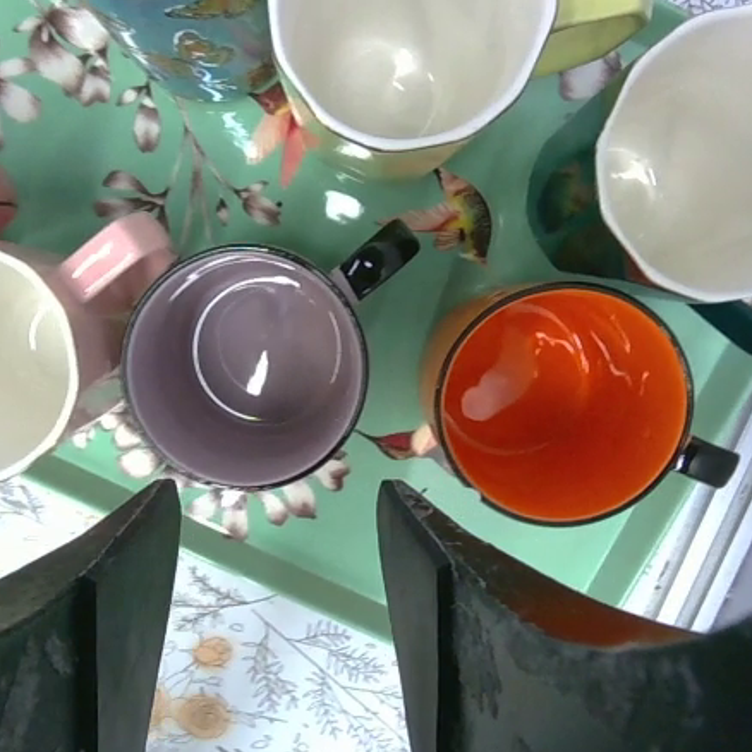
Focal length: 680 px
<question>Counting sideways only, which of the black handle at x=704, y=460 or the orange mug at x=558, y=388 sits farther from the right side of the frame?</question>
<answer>The orange mug.</answer>
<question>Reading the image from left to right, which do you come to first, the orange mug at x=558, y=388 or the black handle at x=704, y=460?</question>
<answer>The orange mug.</answer>
